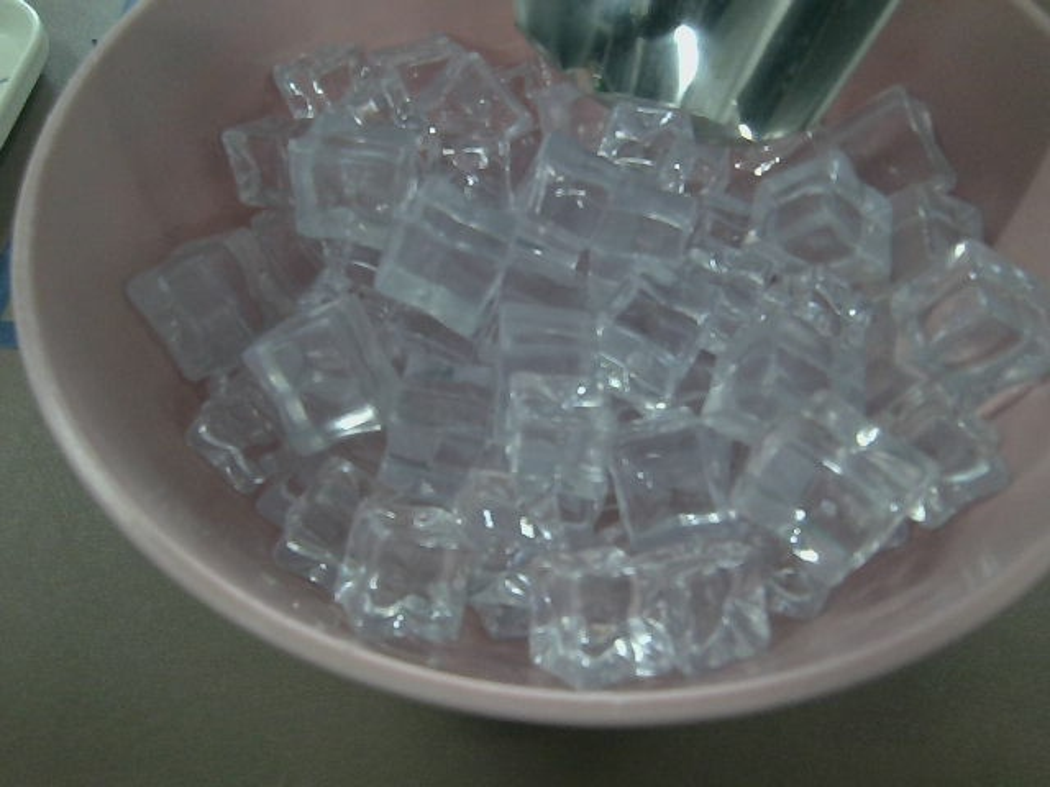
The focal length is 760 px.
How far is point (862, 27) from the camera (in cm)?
15.7
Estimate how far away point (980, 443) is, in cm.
14.3
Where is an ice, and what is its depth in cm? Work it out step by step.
Position in the image: (322, 369)
Endpoints: (295, 316), (350, 434)
Span in the image = √((350 − 295)² + (434 − 316)²) = 130 px
Actual span ≈ 2.8 cm
Depth = focal length × actual span ÷ span in the image = 760 × 2.8 ÷ 130 = 16.4 cm
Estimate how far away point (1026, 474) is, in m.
0.14
